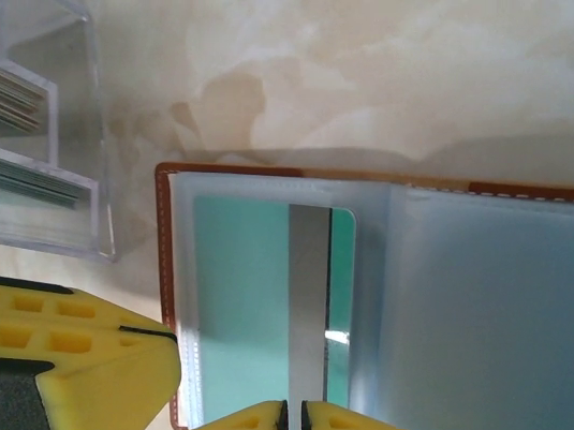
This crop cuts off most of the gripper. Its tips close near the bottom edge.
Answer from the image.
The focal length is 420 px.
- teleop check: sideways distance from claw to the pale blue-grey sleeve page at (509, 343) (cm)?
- 4.0 cm right or so.
